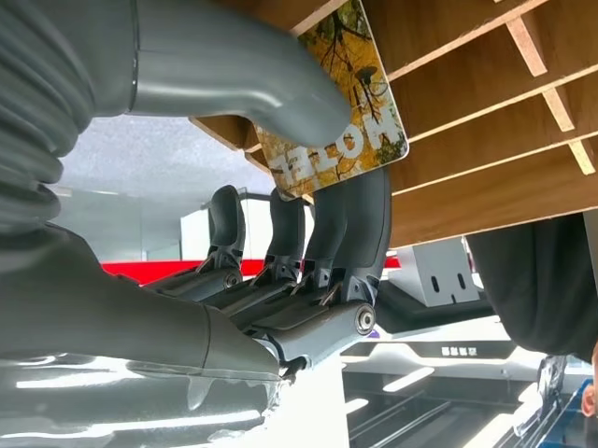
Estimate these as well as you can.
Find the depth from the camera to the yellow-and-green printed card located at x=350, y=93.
Looks like 10.9 cm.

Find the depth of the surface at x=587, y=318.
Looks like 63.7 cm.

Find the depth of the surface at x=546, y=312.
Looks like 67.0 cm.

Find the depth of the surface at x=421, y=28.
Looks like 9.6 cm.

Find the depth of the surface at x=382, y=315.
Looks like 109.6 cm.

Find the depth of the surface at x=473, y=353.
Looks like 480.3 cm.

